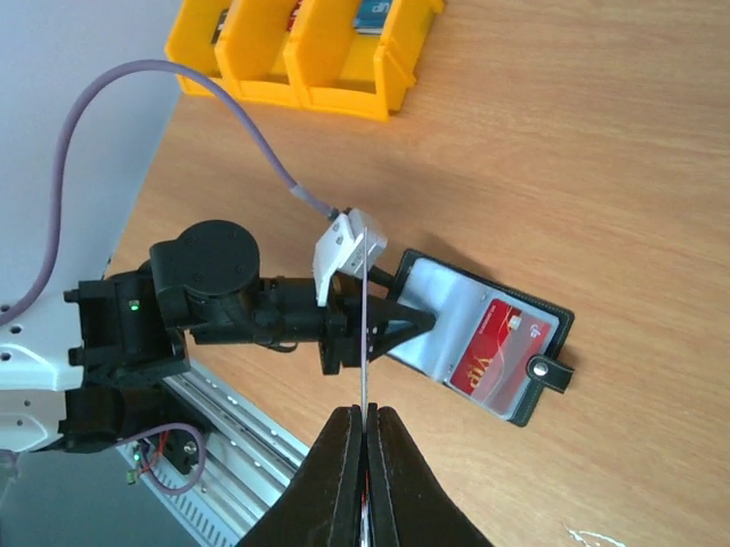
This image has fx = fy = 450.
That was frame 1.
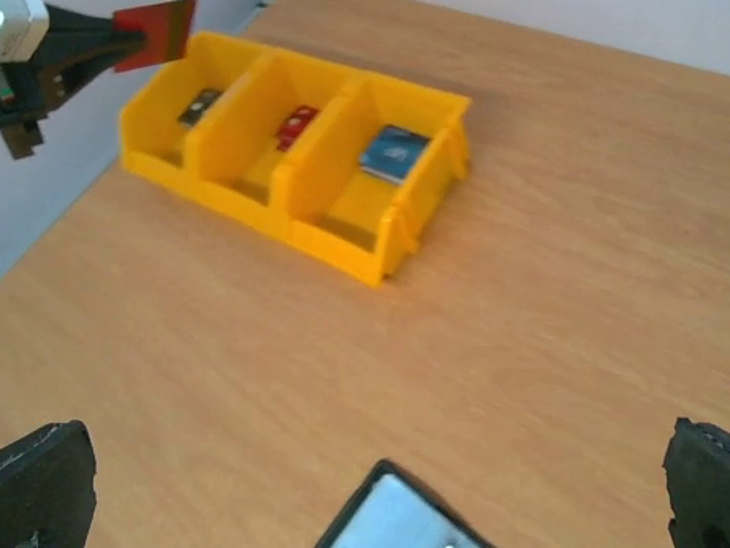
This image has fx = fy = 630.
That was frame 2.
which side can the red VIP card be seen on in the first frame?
Right
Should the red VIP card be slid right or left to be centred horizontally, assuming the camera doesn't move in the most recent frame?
Right
